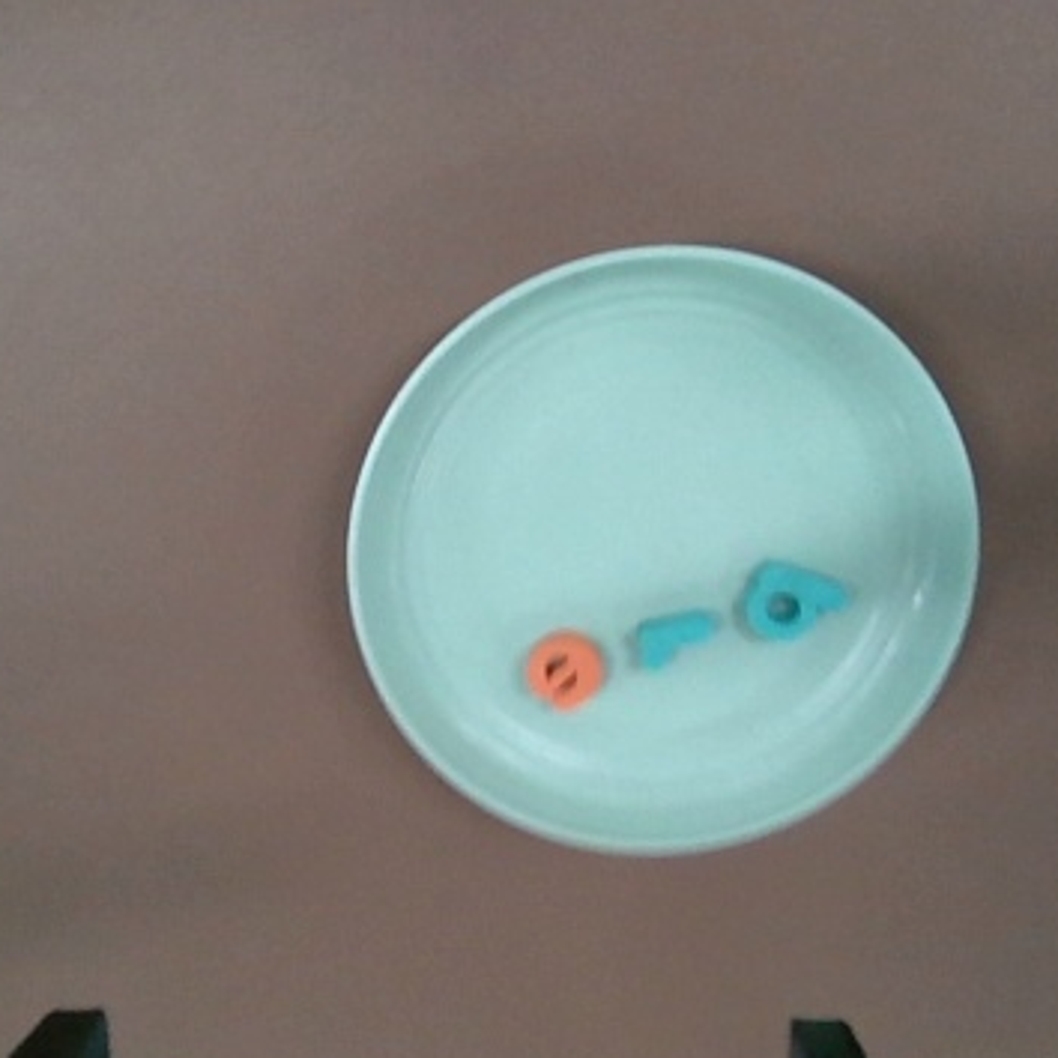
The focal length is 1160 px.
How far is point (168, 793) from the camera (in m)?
0.422
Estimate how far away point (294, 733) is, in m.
0.413
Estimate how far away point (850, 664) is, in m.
0.391
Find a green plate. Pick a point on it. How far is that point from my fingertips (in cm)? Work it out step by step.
Where the fingertips would meet: pixel (460, 1044), depth ≈ 16.4 cm
Green plate: pixel (664, 422), depth ≈ 36.8 cm
Forward = object depth − fingertip depth = 36.8 − 16.4 = 20.4 cm
Right of the fingertips ≈ 5.2 cm
Down from the fingertips ≈ -12.3 cm
Total distance = √(forward² + right² + down²) = √(20.4² + 5.2² + (-12.3)²) = 24.4 cm
